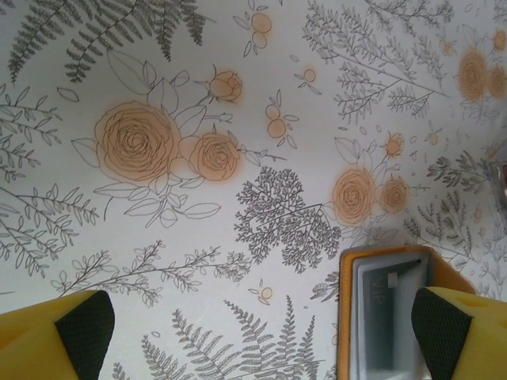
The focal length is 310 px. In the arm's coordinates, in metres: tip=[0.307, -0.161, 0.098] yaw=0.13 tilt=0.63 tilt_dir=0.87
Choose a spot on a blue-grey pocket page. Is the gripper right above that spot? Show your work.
Blue-grey pocket page: at (388, 317)
Where the gripper would land: (187, 248)
Error right in the picture ≈ 0.147 m
Error up in the picture ≈ -0.069 m
Picture right, in the arm's axes = (cos(yaw), sin(yaw)) = (cos(0.13), sin(0.13)) = (0.992, 0.130)
Picture up, in the arm's axes = (-sin(yaw), cos(yaw)) = (-0.130, 0.992)
Move = error right × picture right + error up × picture up = 0.147 × (0.992, 0.130) + (-0.069) × (-0.130, 0.992) = (0.155, -0.049) m
Goal = tip + move = (0.307, -0.161) + (0.155, -0.049) = (0.462, -0.210) m
Distance to move = √(0.155² + (-0.049)²) = 0.163 m
Lined up (within 0.02 m)? 0.163 ≥ 0.02, so no
